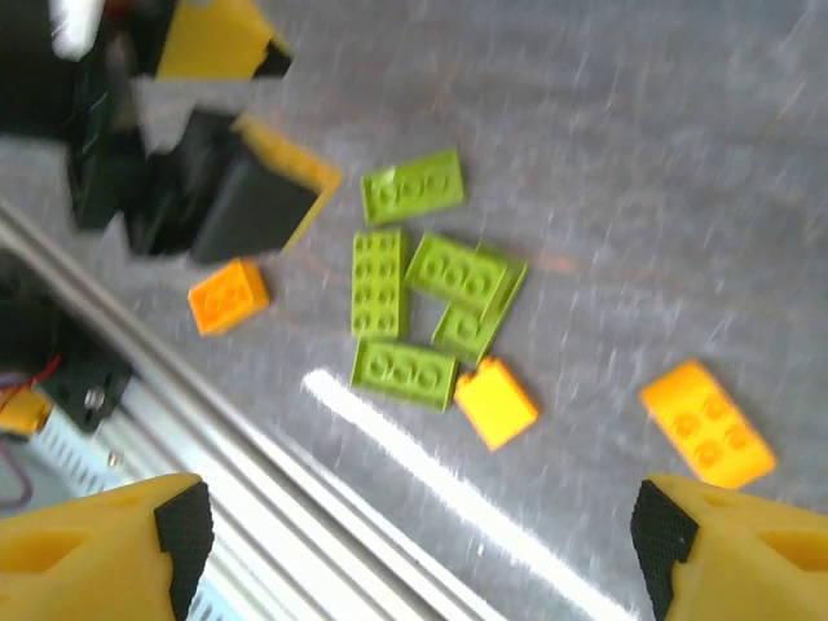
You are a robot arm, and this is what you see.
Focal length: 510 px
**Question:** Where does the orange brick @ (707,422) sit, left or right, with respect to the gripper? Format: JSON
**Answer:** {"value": "right"}

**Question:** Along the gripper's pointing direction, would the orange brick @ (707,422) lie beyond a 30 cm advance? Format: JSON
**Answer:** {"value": false}

